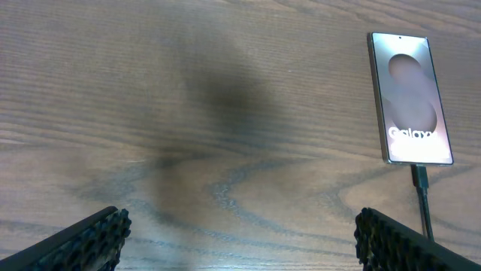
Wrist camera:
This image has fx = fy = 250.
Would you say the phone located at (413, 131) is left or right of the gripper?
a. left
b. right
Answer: b
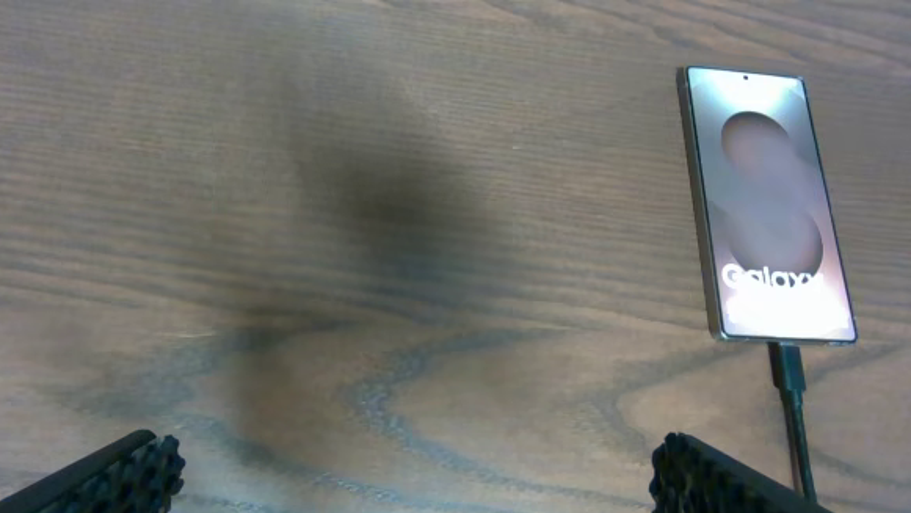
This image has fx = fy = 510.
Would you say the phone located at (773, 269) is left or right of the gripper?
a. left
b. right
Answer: b
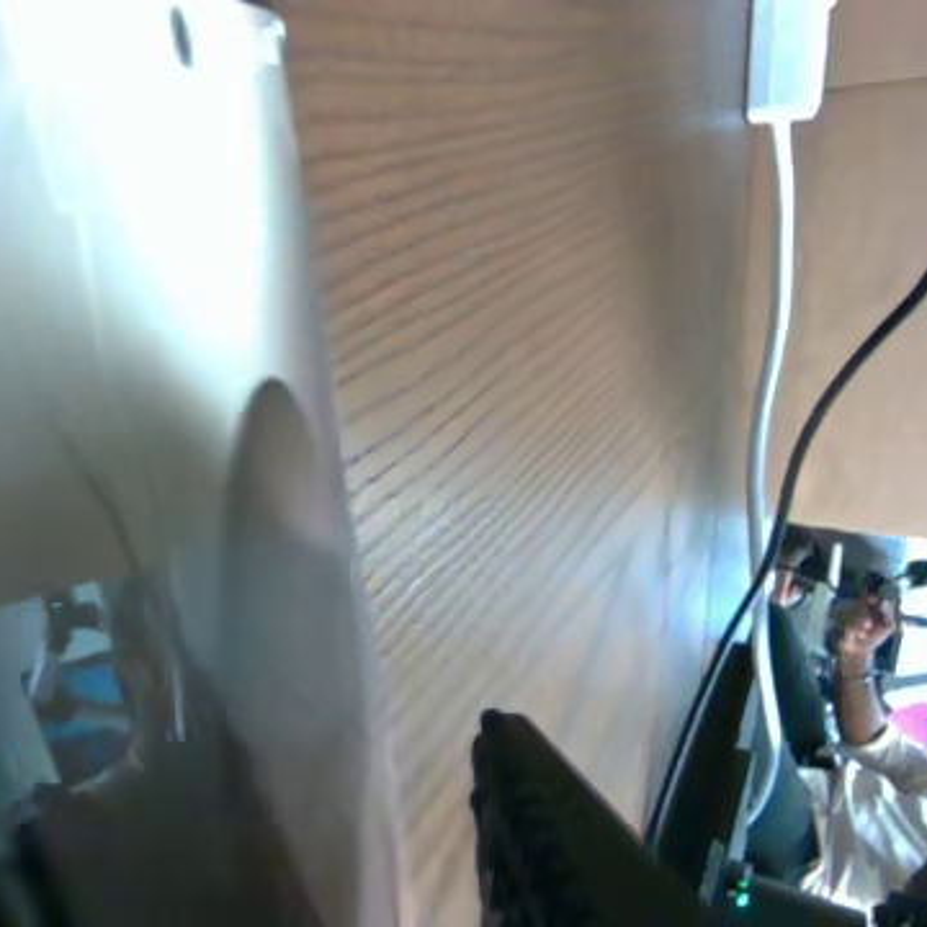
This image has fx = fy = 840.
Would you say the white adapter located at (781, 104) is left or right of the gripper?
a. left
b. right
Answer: b
